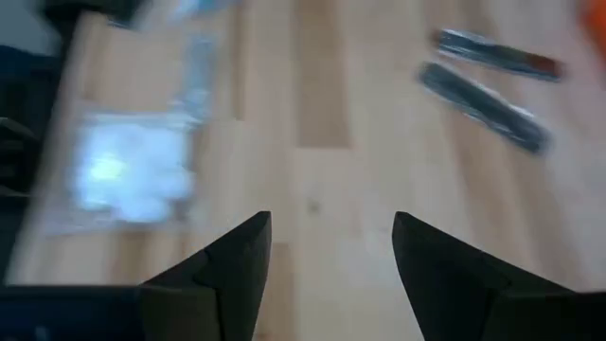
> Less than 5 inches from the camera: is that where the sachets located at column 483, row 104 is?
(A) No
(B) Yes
(A) No
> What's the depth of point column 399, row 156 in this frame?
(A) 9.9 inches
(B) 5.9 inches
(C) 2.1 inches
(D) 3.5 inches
(A) 9.9 inches
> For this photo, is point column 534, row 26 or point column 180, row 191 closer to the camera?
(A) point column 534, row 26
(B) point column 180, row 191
(B) point column 180, row 191
